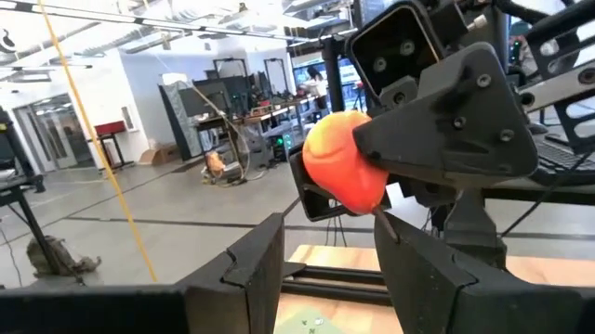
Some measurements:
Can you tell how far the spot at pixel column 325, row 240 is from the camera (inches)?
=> 96.8 in
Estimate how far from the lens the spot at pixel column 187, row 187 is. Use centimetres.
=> 471.3 cm
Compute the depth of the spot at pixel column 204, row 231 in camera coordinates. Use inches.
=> 121.2 in
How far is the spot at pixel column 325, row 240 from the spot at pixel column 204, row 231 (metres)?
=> 1.338 m
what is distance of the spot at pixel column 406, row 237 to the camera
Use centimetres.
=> 8.3 cm
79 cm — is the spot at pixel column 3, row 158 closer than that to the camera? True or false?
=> False
